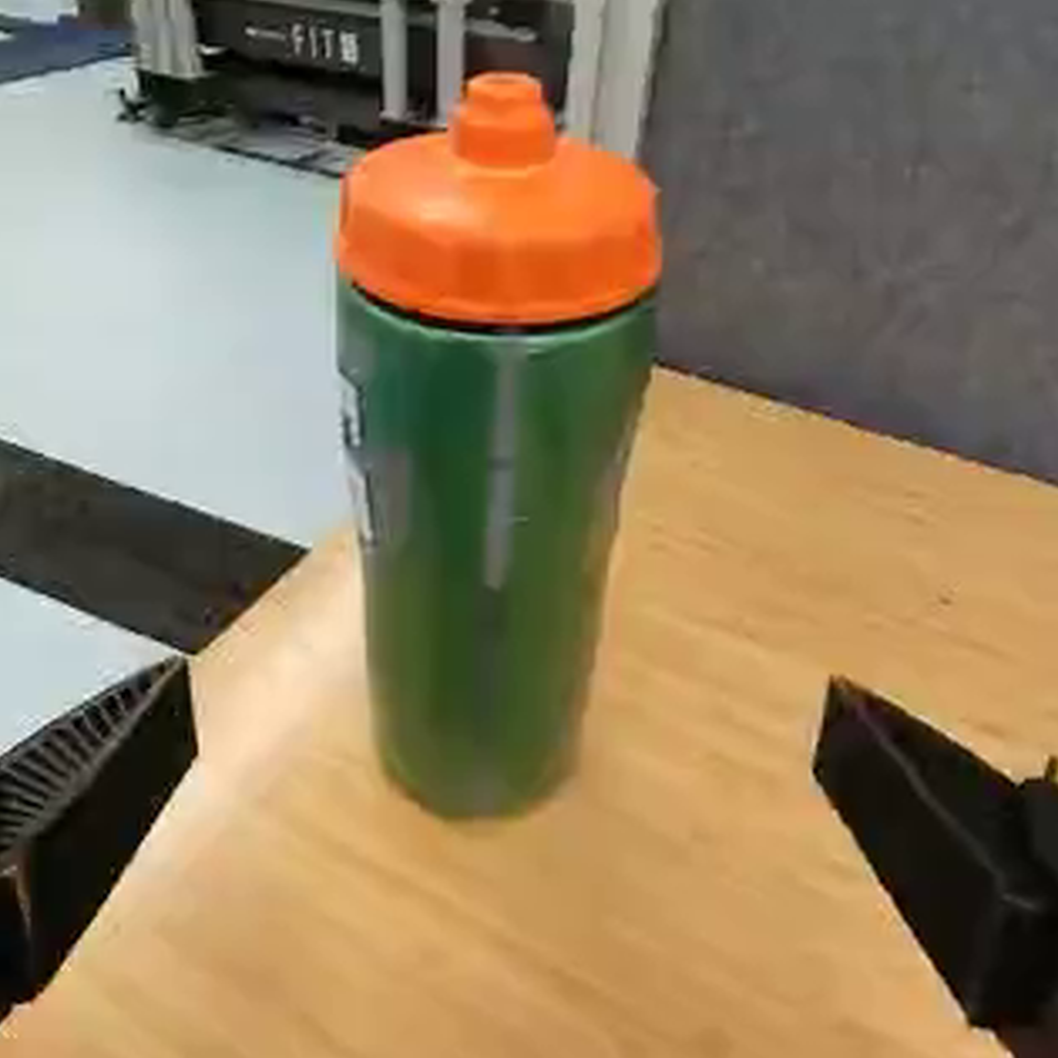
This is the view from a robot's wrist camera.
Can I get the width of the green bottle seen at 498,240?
The estimated width of the green bottle seen at 498,240 is 6.6 cm.
